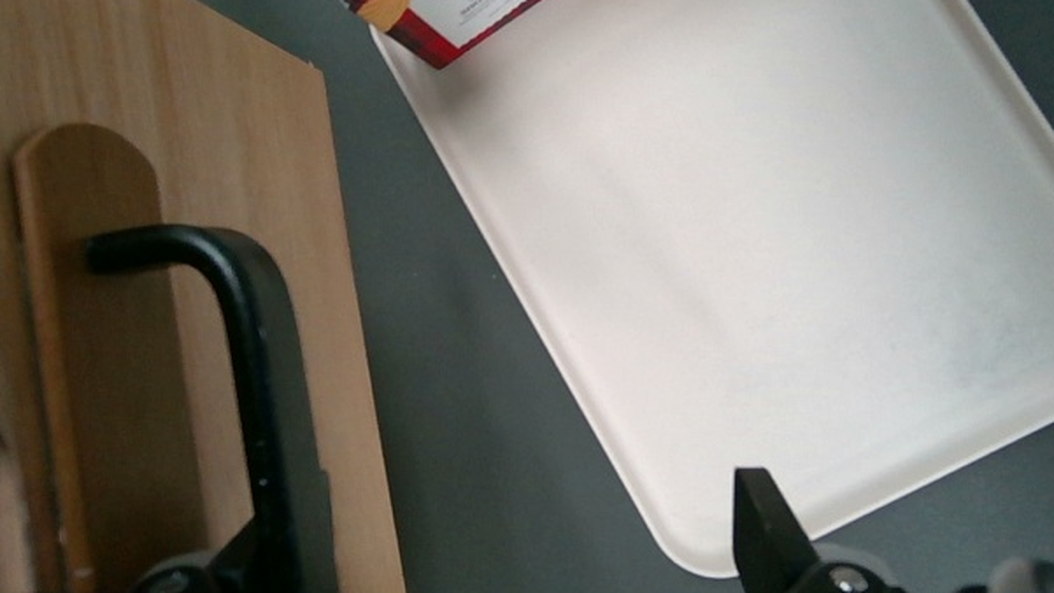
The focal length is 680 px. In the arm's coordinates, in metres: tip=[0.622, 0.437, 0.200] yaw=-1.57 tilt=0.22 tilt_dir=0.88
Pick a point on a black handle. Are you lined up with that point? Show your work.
Black handle: pixel (263, 371)
Spot straight below the gripper: (622, 350)
Error right in the picture ~ -0.035 m
Error up in the picture ~ 0.033 m (as if seen from straight overhead; perspective puts the point's pixel below the landing spot)
Picture right, in the arm's axes = (cos(yaw), sin(yaw)) = (cos(-1.57), sin(-1.57)) = (0.001, -1.000)
Picture up, in the arm's axes = (-sin(yaw), cos(yaw)) = (1.000, 0.001)
Move = error right * picture right + error up * picture up = -0.035 * (0.001, -1.000) + 0.033 * (1.000, 0.001) = (0.033, 0.035) m
New position = tip + move = (0.622, 0.437) + (0.033, 0.035) = (0.655, 0.472) m
Length of the move = sqrt(0.033**2 + 0.035**2) = 0.048 m
Lined up (within 0.02 m)? 0.048 >= 0.02, so no
